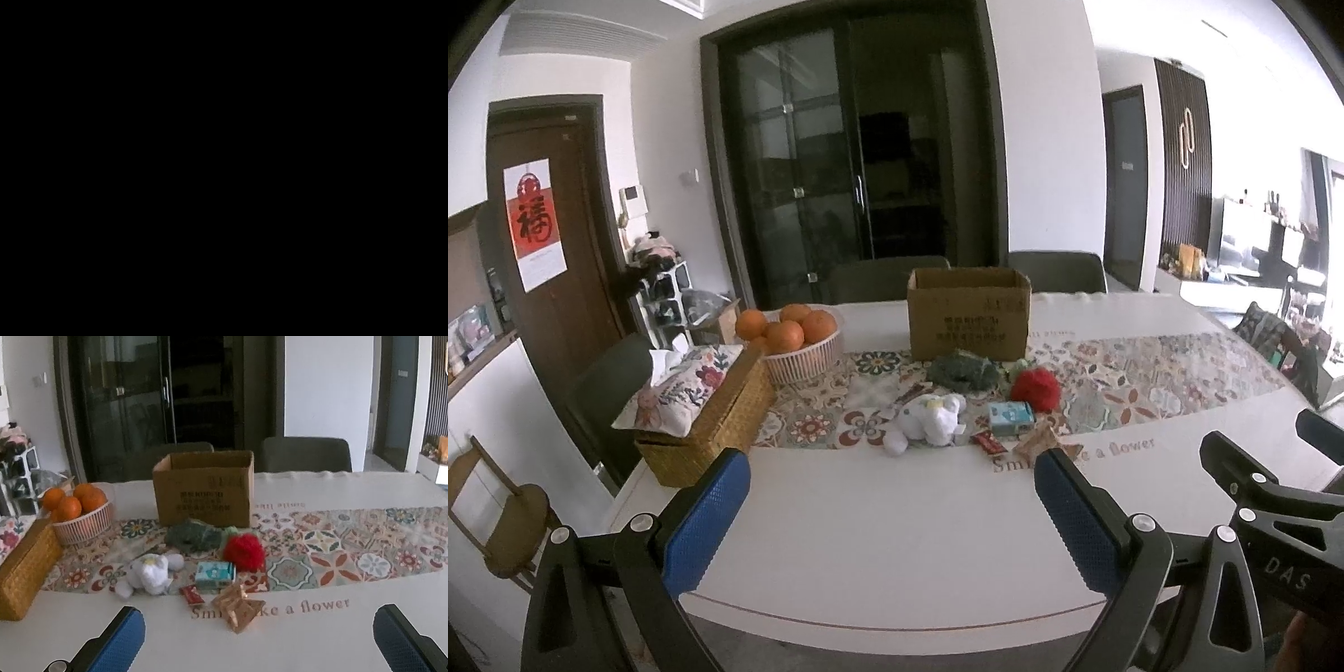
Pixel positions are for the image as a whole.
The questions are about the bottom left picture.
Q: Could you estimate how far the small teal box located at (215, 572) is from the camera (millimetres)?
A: approximately 502mm
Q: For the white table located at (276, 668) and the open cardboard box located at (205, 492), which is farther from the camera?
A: the open cardboard box
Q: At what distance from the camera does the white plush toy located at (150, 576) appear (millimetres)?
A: approximately 450mm
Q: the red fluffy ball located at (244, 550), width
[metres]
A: approximately 0.082m
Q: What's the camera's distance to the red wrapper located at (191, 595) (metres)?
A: approximately 0.467m
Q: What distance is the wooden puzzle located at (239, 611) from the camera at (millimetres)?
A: approximately 430mm
